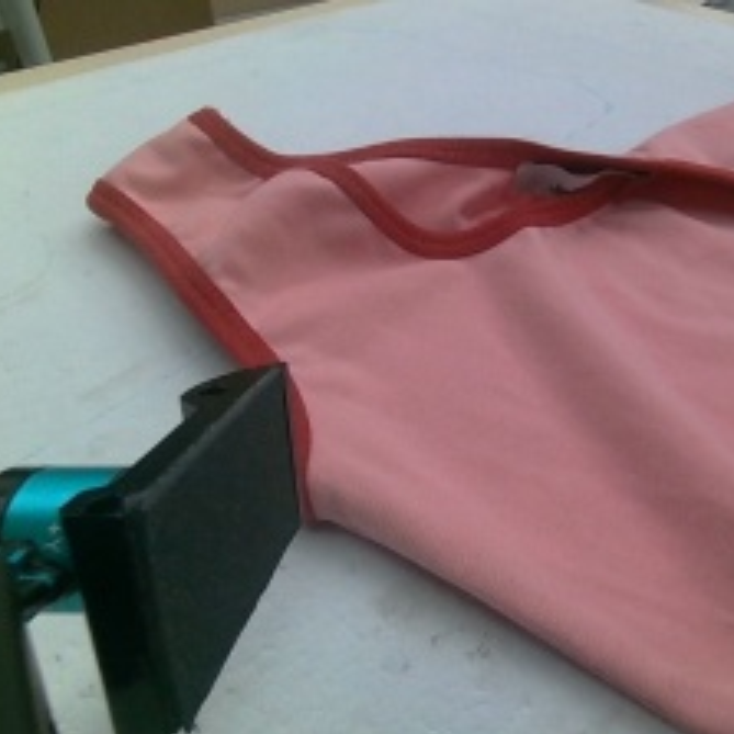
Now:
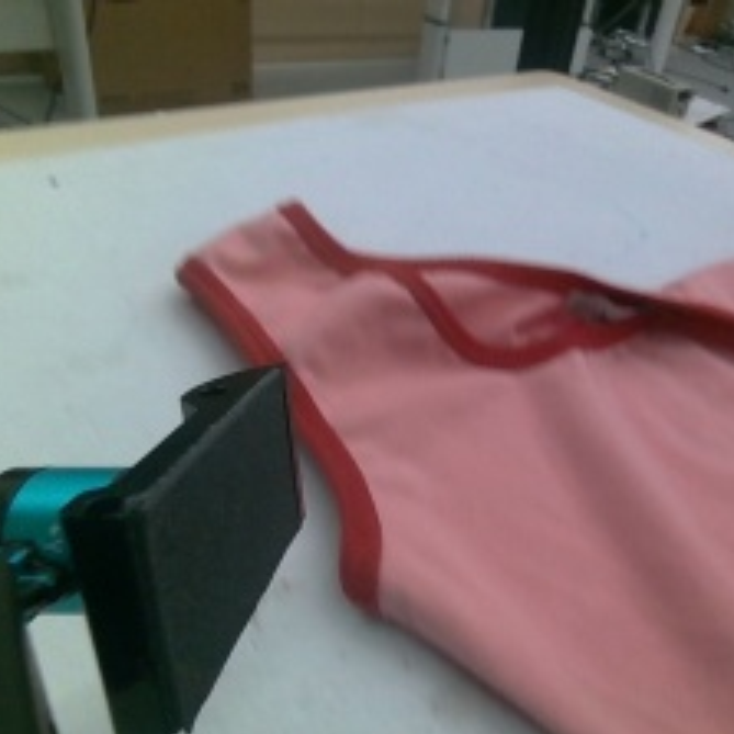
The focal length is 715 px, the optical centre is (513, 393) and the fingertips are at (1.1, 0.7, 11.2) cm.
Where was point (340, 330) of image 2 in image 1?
[263, 234]
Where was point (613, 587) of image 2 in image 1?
[581, 462]
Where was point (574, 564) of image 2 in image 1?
[535, 444]
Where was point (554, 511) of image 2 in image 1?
[512, 392]
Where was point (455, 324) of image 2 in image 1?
[394, 214]
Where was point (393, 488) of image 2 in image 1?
[330, 389]
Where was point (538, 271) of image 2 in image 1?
[480, 146]
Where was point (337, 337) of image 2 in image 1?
[260, 242]
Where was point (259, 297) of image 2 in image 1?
[175, 212]
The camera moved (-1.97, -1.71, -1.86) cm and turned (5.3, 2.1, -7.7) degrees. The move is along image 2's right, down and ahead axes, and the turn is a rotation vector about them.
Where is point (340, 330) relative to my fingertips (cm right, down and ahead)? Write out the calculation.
Same point in image 1: (263, 234)
Lens distortion: small
Corrected for the turn = (263, 234) rotated by (-5.3, -2.1, 7.7) degrees = (257, 267)
Parallax in x = 257 - 340 = -83 px
Pixels from centre = 257 - 513 = -256 px
Depth = (focal length * move right - pixels from centre * move ahead) / parallax = (715 * (-1.97) - (-256) * (-1.86)) / (-83) = (-1408.55 - 476.16) / (-83) = -1884.71 / (-83) = 22.7 cm
Right of the camera = (x - centre x) * depth / focal length = (340 - 513) * 22.7 / 715 = -5.5 cm
Down from the camera = (y - centre y) * depth / focal length = (330 - 393) * 22.7 / 715 = -2.0 cm
Offset = (right, down, depth) - fingertips = (-5.5, -2.0, 22.7) - (1.1, 0.7, 11.2) = (-6.6, -2.7, 11.5) cm
If I closed now, would that point be between the fingertips? no
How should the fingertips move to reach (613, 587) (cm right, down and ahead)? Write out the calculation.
Same point in image 1: (581, 462)
Lens distortion: small
Corrected for the turn = (581, 462) rotated by (-5.3, -2.1, 7.7) degrees = (541, 536)
Parallax in x = 541 - 613 = -72 px
Pixels from centre = 541 - 513 = 28 px
Depth = (focal length * move right - pixels from centre * move ahead) / parallax = (715 * (-1.97) - 28 * (-1.86)) / (-72) = (-1408.55 - (-52.08)) / (-72) = -1356.47 / (-72) = 18.8 cm
Right of the camera = (x - centre x) * depth / focal length = (613 - 513) * 18.8 / 715 = 2.6 cm
Down from the camera = (y - centre y) * depth / focal length = (587 - 393) * 18.8 / 715 = 5.1 cm
Offset = (right, down, depth) - fingertips = (2.6, 5.1, 18.8) - (1.1, 0.7, 11.2) = (1.5, 4.4, 7.6) cm
If I closed now, would that point be between the fingertips? no
